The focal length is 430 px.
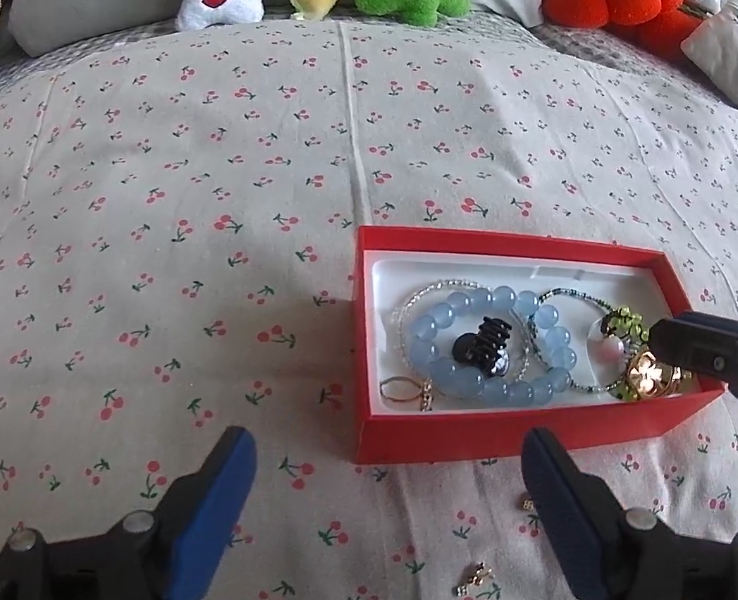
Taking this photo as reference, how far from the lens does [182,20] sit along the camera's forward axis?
0.42 m

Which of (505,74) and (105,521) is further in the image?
(505,74)

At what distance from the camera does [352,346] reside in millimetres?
211

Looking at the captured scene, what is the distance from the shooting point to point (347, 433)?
18.4cm

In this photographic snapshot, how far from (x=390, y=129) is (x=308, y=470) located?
25.5cm

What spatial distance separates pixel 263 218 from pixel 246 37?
223mm

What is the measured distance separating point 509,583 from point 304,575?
0.09 metres

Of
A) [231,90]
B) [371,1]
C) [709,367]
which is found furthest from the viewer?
[371,1]

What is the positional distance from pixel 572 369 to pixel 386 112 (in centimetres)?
24.5

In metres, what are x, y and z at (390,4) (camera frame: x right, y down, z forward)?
(0.023, -0.378, 0.462)

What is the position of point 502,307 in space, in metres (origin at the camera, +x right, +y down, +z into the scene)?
(0.060, 0.003, 0.190)

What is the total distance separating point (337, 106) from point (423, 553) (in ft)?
1.02

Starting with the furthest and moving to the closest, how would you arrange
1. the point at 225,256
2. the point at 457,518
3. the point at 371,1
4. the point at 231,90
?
the point at 371,1 → the point at 231,90 → the point at 225,256 → the point at 457,518

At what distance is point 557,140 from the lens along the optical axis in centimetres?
33.8

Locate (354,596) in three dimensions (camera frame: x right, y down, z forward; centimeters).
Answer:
(-0.7, 11.5, 14.1)

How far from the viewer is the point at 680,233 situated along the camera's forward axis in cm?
29.5

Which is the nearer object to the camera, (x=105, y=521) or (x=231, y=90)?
(x=105, y=521)

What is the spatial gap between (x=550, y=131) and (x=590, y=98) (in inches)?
3.66

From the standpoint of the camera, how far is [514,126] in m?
0.33

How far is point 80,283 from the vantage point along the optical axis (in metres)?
0.22

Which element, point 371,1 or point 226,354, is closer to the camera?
point 226,354

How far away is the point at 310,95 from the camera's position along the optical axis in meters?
0.32

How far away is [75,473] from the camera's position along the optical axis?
6.04 inches
